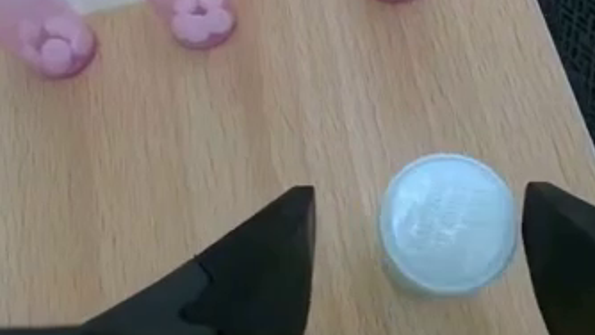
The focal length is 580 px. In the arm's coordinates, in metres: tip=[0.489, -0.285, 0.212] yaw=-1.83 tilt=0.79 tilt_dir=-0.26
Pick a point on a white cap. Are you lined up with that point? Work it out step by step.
White cap: pixel (449, 221)
Where the gripper would land, going straight down: (423, 208)
Offset right in the image: about 0.005 m
Offset up in the image: about -0.002 m
Image right, in the arm's axes = (cos(yaw), sin(yaw)) = (cos(-1.83), sin(-1.83)) = (-0.256, -0.967)
Image up, in the arm's axes = (-sin(yaw), cos(yaw)) = (0.967, -0.256)
Move = offset right * image right + offset up * image up = 0.005 * (-0.256, -0.967) + (-0.002) * (0.967, -0.256) = (-0.003, -0.004) m
Target = tip + move = (0.489, -0.285) + (-0.003, -0.004) = (0.486, -0.289) m
Length of the move = sqrt((-0.003)^2 + (-0.004)^2) = 0.005 m
Lined up (within 0.02 m)? 0.005 < 0.02, so yes
